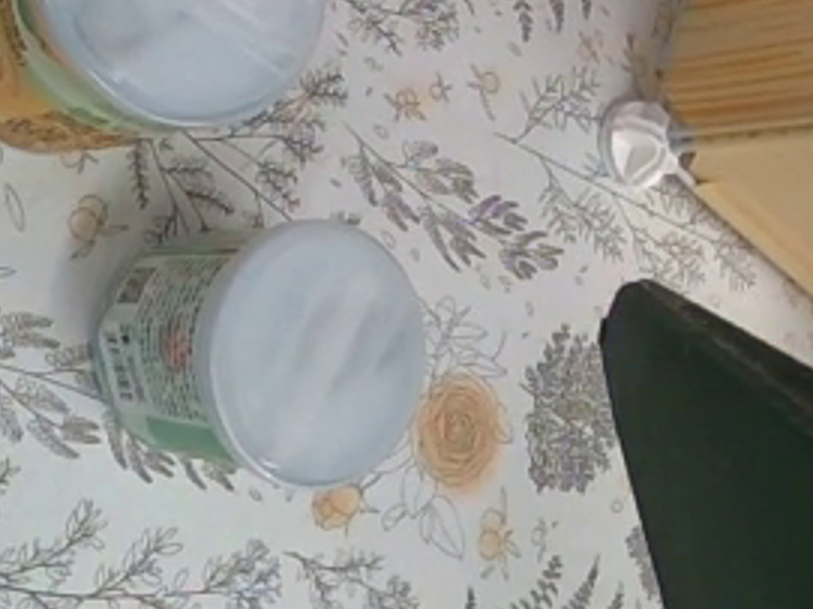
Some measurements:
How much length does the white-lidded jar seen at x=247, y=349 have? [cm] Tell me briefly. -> My estimate is 9.1 cm.
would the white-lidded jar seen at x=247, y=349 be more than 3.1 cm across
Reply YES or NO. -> YES.
